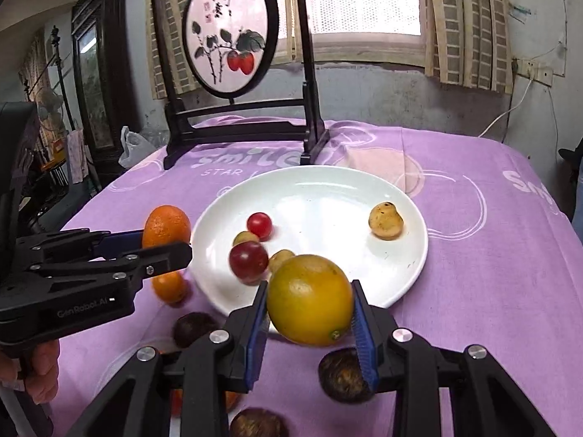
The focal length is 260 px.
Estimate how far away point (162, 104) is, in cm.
120.9
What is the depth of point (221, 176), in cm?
41.5
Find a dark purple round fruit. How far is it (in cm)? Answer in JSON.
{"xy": [339, 372], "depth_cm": 15.5}
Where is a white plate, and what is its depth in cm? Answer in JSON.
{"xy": [318, 208], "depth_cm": 33.1}
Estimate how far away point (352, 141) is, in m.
0.48
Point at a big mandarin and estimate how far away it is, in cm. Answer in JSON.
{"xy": [309, 292], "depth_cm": 9.6}
